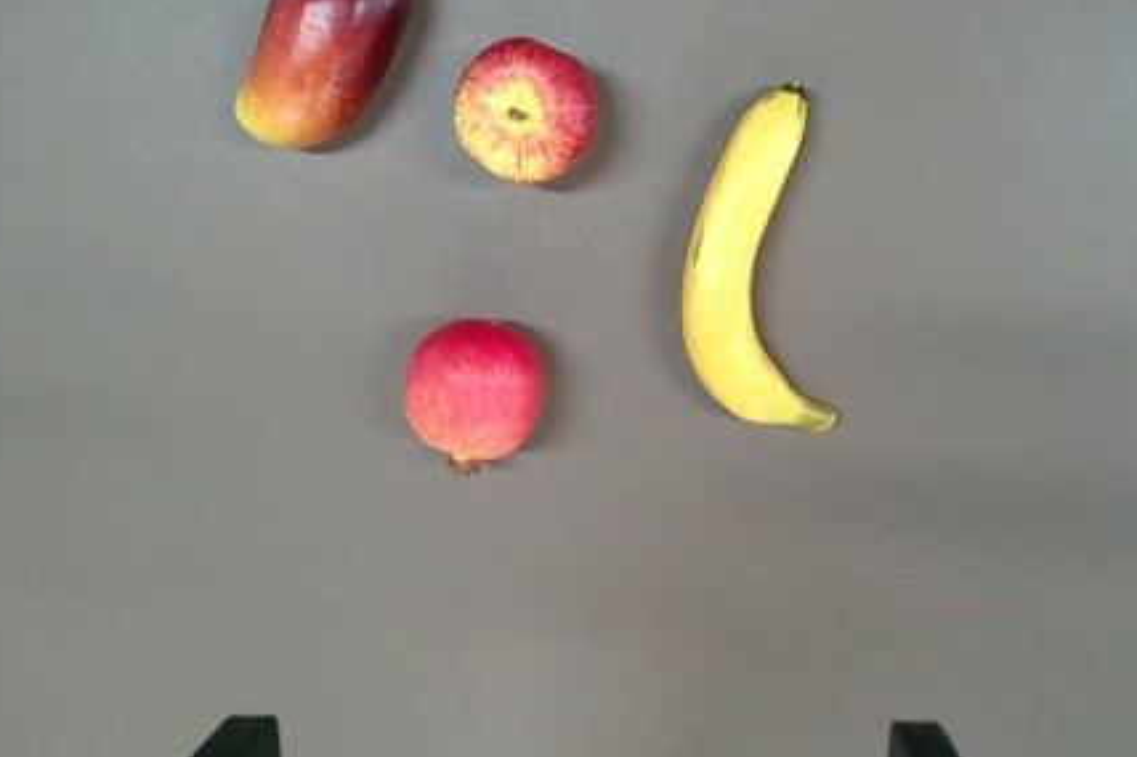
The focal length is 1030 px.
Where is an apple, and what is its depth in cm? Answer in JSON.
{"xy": [524, 110], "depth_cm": 51.9}
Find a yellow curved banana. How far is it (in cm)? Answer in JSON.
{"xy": [737, 373], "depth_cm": 57.0}
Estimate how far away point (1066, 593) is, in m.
0.62
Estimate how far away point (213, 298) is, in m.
0.61
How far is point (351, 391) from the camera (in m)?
0.62
